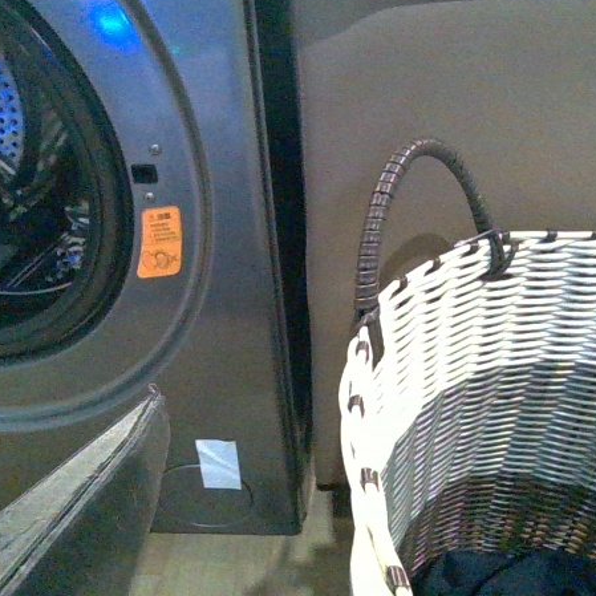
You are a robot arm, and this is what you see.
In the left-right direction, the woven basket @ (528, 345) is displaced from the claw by 5.9 inches to the right.
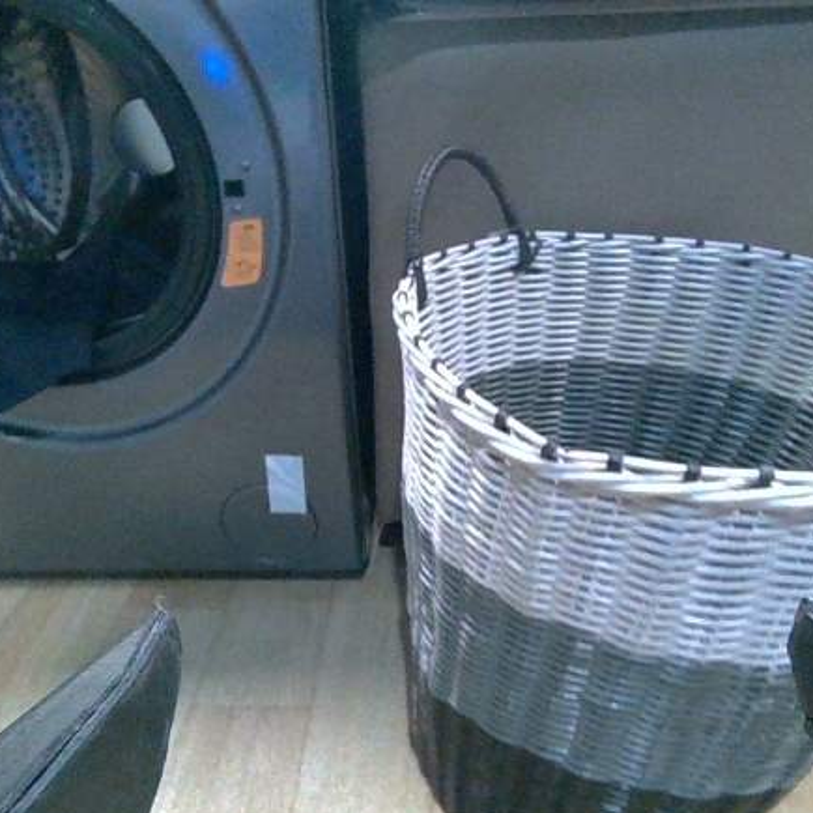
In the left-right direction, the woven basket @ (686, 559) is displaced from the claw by 4.7 inches to the right.
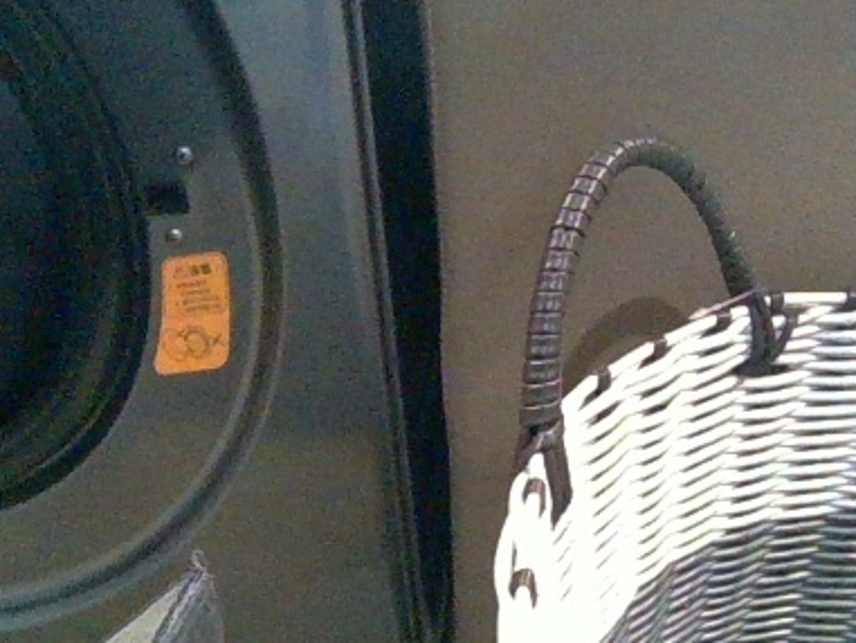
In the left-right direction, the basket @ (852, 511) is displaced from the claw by 6.5 inches to the right.
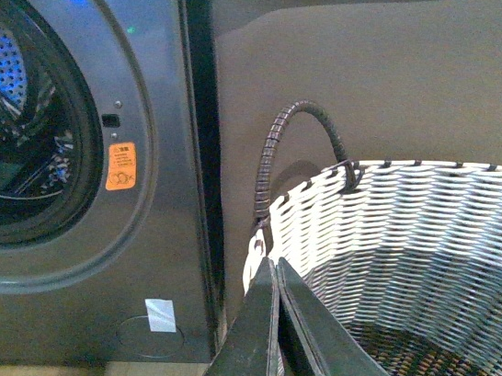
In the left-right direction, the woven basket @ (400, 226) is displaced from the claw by 7.2 inches to the right.
